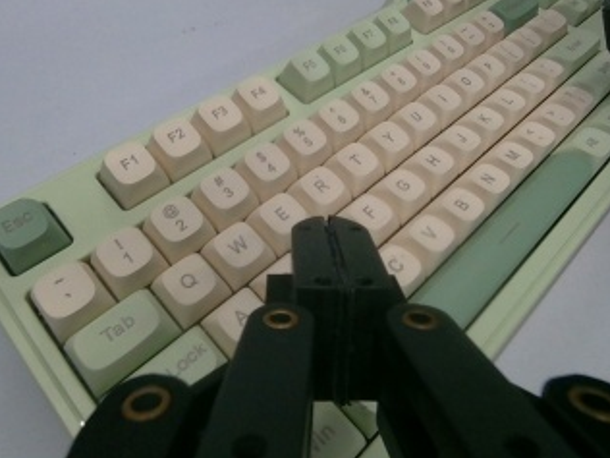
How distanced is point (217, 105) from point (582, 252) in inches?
6.41

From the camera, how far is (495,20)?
0.220 m

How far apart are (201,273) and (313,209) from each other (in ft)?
0.146

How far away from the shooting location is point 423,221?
147 millimetres

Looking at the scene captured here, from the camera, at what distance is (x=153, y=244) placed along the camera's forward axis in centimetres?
13.2

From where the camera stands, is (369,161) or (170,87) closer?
(369,161)

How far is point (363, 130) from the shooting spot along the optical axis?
0.171 metres

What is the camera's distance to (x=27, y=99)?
204 millimetres

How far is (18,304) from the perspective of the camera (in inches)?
4.58

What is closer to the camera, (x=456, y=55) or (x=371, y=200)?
(x=371, y=200)

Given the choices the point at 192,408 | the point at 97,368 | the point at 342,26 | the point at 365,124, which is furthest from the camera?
the point at 342,26

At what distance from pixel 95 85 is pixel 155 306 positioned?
0.152 m

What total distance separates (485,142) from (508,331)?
8.0 centimetres

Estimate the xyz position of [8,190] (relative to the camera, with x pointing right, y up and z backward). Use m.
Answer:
(-0.128, 0.017, -0.172)

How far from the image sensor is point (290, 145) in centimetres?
15.4

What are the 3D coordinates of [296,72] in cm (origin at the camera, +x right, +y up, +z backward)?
(-0.4, 6.5, -17.5)

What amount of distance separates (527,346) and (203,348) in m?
0.117

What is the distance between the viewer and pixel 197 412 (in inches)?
2.35

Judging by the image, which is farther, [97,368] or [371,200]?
[371,200]

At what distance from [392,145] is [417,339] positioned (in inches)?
4.41

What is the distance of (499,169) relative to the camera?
0.166 m

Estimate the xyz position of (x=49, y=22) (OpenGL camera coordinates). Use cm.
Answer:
(-15.4, 12.4, -24.2)

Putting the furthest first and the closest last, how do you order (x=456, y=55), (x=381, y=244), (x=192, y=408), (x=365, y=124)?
(x=456, y=55)
(x=365, y=124)
(x=381, y=244)
(x=192, y=408)
